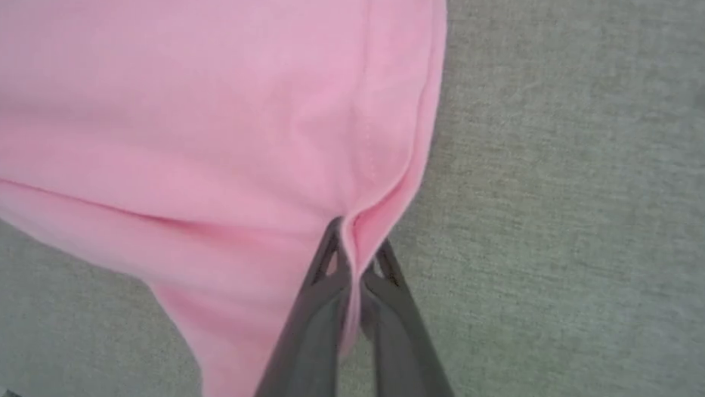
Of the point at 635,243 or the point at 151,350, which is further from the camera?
the point at 151,350

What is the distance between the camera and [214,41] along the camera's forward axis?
0.399ft

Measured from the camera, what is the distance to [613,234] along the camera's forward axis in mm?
105

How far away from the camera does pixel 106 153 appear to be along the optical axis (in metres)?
0.136

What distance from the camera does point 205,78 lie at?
0.394 feet

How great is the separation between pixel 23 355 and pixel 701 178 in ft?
0.883

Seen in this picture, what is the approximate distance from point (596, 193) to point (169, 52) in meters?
0.142

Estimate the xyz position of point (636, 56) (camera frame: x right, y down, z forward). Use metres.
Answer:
(0.080, -0.040, 0.105)

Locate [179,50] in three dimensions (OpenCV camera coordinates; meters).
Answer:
(-0.059, -0.051, 0.125)

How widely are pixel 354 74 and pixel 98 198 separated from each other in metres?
0.104

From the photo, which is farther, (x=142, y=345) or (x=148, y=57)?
(x=142, y=345)

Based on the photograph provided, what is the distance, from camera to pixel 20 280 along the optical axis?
165 mm

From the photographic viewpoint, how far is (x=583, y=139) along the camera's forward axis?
10.7 cm

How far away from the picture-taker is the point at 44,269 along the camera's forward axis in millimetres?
162

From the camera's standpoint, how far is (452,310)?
114 millimetres

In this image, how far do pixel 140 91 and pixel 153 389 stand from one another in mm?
119

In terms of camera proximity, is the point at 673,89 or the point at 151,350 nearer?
the point at 673,89

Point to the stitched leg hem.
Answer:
(378, 150)

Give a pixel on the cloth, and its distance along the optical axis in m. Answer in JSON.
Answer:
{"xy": [122, 89], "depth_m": 0.130}
